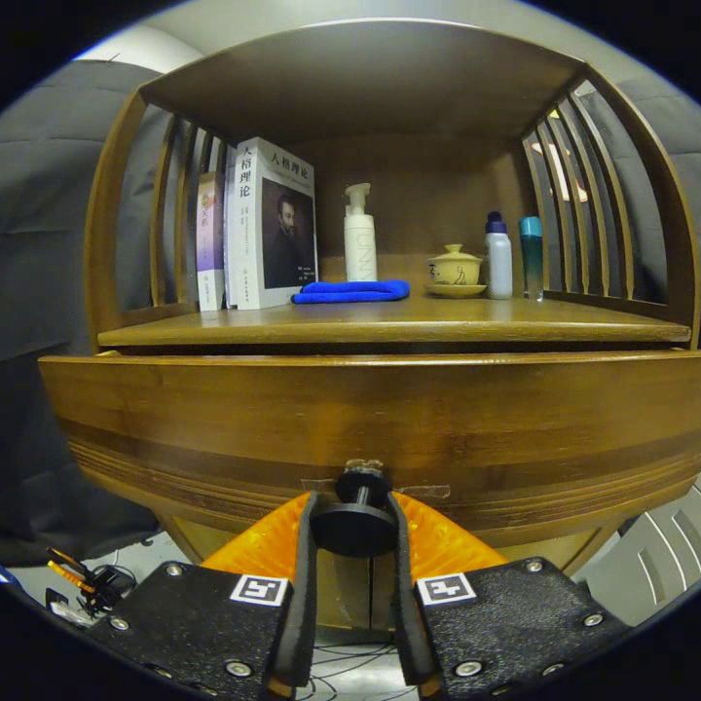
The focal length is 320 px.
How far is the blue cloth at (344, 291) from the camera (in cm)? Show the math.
Physical size ≈ 14.4 cm
Opposite edges: (297, 293), (409, 289)
Size in pixels = sqrt((409 - 297)^2 + (293 - 289)^2) = 112 px
Distance = focal length * physical size / size in pixels = 320 * 14.4 / 112 = 41.1 cm
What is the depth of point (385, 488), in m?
0.133
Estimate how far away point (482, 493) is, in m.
0.140
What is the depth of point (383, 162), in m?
0.459
